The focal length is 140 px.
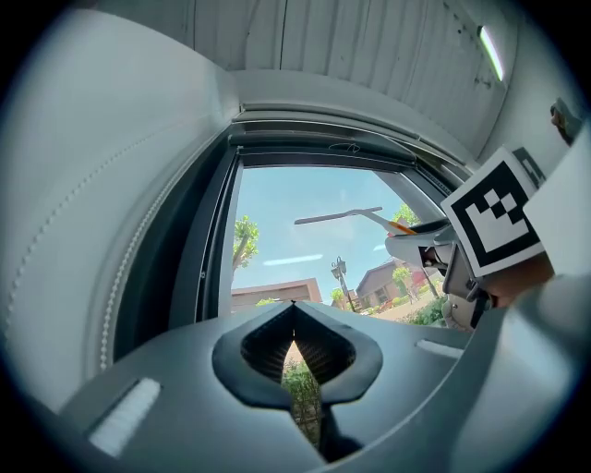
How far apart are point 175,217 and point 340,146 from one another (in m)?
0.503

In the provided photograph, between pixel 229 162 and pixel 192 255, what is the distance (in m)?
0.257

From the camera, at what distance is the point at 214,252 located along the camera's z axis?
170mm

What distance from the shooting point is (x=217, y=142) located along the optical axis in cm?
31.2

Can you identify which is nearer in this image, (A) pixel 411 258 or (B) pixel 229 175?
(A) pixel 411 258

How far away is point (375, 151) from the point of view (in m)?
0.471

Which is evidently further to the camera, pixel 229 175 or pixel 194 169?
pixel 229 175

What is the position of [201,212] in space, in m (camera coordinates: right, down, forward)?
(-0.136, -0.031, 0.182)

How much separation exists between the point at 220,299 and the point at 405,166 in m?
0.860

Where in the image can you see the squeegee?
(343, 215)

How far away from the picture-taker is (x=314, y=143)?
1.370ft

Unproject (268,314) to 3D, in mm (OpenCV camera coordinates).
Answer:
(-17, 51, 80)

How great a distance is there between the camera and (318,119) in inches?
19.57

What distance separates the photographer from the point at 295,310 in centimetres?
9.4

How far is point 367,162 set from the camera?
48.2cm

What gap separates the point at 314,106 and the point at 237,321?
4.342 ft

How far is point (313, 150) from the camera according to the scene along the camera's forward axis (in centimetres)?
41.5

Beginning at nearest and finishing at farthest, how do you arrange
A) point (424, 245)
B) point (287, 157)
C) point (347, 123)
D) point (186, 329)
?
1. point (186, 329)
2. point (424, 245)
3. point (287, 157)
4. point (347, 123)
